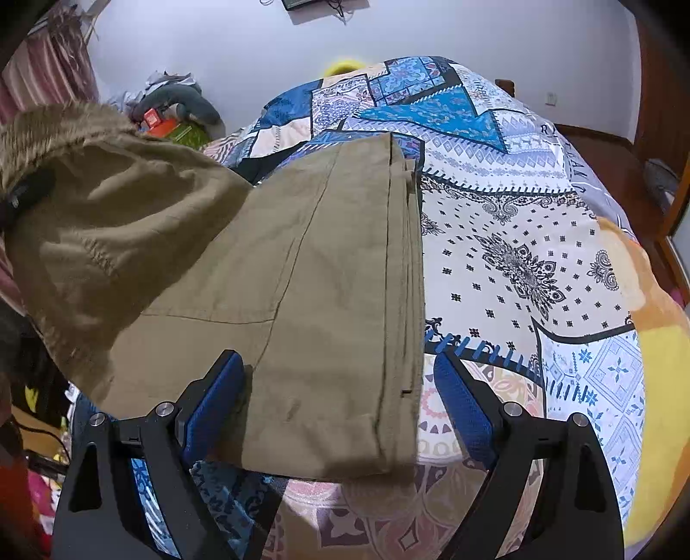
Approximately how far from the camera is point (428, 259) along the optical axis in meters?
0.18

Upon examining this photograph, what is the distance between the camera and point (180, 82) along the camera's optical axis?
3.546 feet

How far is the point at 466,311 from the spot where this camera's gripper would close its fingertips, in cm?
7.8

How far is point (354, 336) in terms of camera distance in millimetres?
122

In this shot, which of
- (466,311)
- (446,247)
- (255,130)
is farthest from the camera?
(255,130)

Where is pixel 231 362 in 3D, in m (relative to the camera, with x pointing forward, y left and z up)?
(0.100, 0.044, -0.031)

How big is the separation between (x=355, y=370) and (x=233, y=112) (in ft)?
6.12

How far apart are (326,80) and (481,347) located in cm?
86.8

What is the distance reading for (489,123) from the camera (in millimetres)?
359

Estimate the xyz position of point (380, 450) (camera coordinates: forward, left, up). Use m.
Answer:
(0.086, -0.016, -0.062)

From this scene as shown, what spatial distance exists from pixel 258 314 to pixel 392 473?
0.335 feet

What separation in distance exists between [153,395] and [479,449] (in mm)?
149

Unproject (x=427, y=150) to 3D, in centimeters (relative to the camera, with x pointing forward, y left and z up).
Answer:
(32.1, -12.4, 18.9)

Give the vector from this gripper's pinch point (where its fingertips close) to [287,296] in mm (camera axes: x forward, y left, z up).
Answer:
(14, 29, 31)

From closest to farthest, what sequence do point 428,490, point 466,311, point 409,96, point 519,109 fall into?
point 428,490
point 466,311
point 519,109
point 409,96

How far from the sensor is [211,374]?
0.289 feet

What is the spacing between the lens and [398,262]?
0.494 feet

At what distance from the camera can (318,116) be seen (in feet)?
1.97

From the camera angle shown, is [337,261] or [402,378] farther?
[337,261]

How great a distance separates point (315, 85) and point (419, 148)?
58.1 cm

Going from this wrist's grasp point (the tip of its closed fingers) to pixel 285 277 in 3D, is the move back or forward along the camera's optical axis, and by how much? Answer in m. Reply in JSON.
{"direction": "forward", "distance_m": 0.024}

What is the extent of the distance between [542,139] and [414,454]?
50.0 cm

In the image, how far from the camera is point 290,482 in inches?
3.36

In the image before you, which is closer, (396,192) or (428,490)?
(428,490)

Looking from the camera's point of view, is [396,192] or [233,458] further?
[396,192]

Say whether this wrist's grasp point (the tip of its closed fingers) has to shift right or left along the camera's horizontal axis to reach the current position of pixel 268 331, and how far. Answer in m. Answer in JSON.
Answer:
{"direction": "left", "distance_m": 0.037}

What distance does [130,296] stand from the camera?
13.8 centimetres
